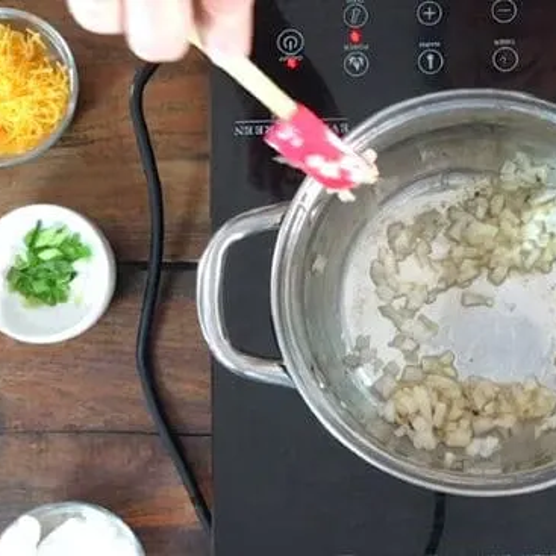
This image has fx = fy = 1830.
Edge to edge, the black power cord at pixel (152, 296) spans 0.8 cm.
From where the picture was taken, the stainless steel pot is about 100.2 cm away.
The longest measurement of the pot handle at pixel (215, 296) is around 7.9 cm.
